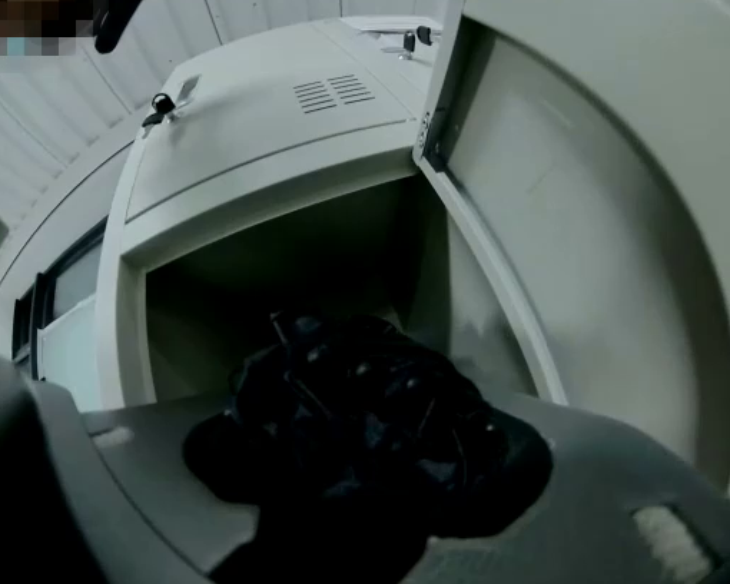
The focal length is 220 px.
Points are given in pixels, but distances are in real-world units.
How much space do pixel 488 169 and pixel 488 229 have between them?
34 millimetres

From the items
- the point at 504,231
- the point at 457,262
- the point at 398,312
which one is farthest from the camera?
the point at 398,312

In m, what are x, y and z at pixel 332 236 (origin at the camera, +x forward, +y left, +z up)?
(0.271, 0.042, 0.071)

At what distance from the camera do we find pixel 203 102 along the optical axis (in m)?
0.154

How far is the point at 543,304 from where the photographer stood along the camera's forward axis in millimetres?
92

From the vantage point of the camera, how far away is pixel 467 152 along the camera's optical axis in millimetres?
102

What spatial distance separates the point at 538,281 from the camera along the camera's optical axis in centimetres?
9.1

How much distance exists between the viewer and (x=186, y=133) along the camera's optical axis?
0.457ft

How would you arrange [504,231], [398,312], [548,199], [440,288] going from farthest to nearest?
[398,312] > [440,288] > [504,231] > [548,199]

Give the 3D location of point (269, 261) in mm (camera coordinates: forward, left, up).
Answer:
(269, 126, 39)

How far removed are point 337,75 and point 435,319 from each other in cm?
31.5

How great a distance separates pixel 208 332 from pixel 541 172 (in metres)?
0.345

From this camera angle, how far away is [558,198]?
0.210ft

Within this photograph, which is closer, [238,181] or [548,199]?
[548,199]

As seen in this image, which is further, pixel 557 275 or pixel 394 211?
pixel 394 211

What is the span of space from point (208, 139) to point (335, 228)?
164 mm

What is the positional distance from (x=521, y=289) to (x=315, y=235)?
8.66 inches

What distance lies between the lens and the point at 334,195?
0.146 meters

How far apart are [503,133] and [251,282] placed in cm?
33.3

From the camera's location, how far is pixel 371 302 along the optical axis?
1.680ft

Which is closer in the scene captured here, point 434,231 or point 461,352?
point 434,231

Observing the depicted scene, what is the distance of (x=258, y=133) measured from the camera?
0.135 m

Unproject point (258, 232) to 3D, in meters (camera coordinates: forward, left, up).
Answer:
(0.206, 0.111, 0.061)
